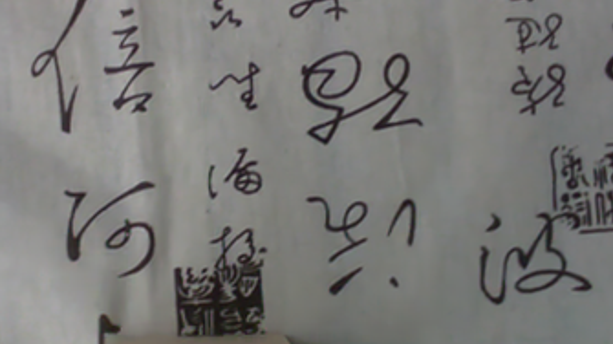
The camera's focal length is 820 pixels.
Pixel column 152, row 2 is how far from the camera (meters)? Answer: 0.294 m.
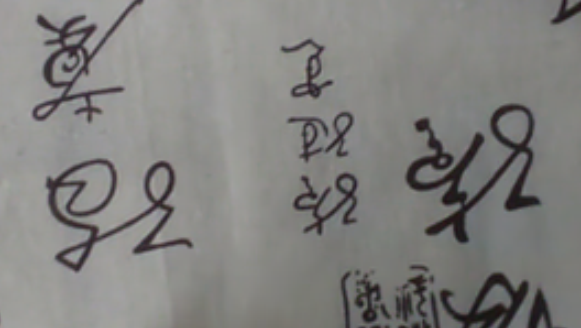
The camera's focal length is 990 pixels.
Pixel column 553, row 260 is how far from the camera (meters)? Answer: 0.301 m.
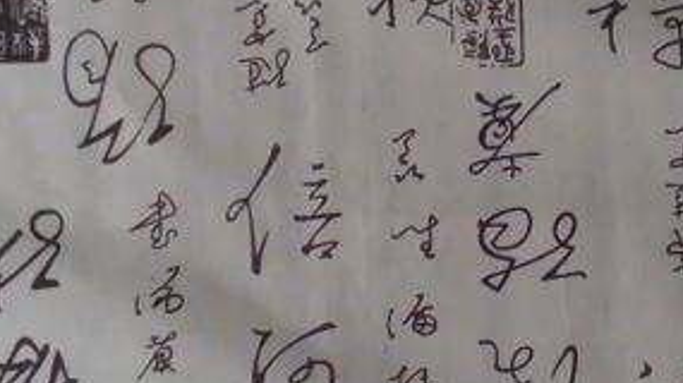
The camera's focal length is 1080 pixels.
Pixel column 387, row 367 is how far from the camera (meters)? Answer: 0.425 m.
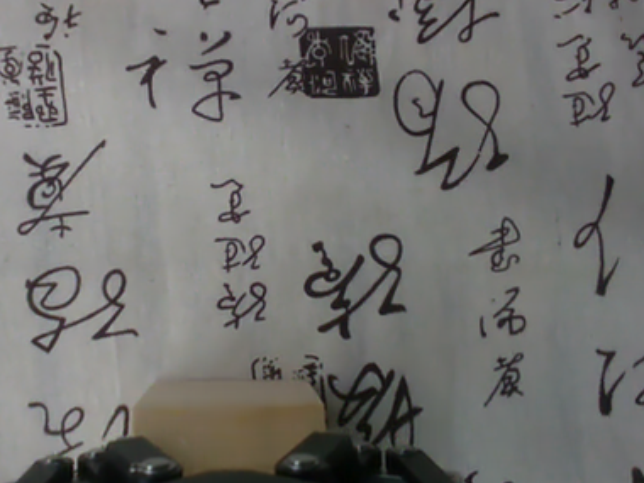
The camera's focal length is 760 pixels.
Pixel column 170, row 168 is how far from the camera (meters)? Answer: 0.295 m.
